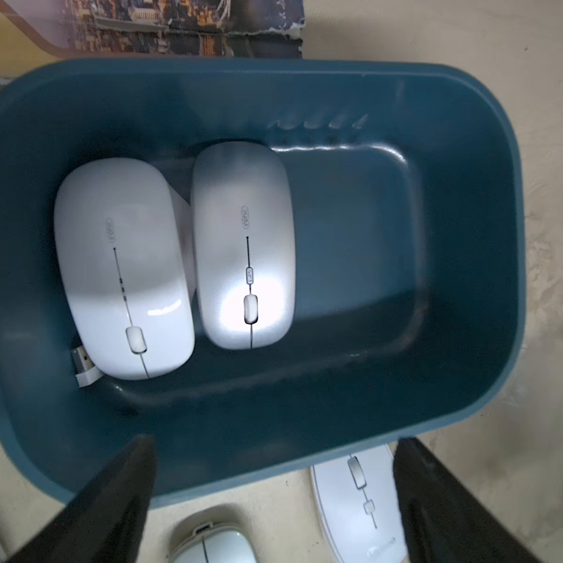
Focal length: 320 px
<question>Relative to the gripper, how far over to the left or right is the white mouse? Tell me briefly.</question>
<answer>From here, 2.8 in left.</answer>
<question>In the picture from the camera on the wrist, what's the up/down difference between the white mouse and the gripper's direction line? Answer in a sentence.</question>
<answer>I'd say 0.9 in up.</answer>
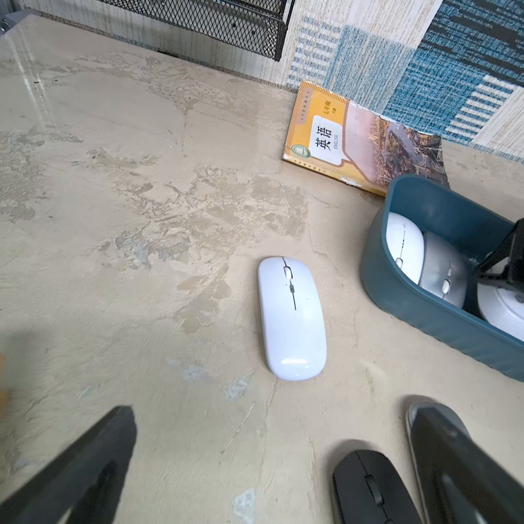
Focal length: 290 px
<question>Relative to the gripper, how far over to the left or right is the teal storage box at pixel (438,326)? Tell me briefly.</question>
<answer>From here, 6.3 in right.</answer>
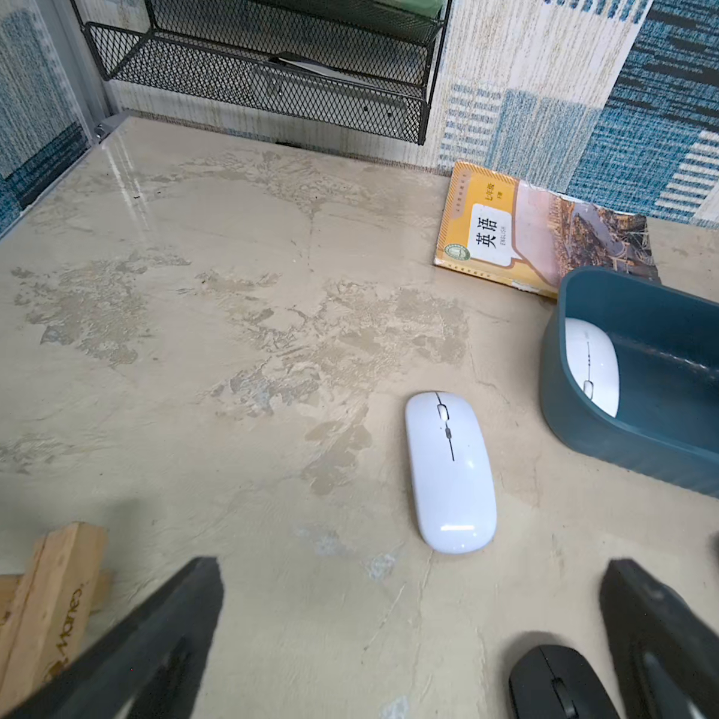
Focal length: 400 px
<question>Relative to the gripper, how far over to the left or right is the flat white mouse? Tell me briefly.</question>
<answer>From here, 0.9 in right.</answer>
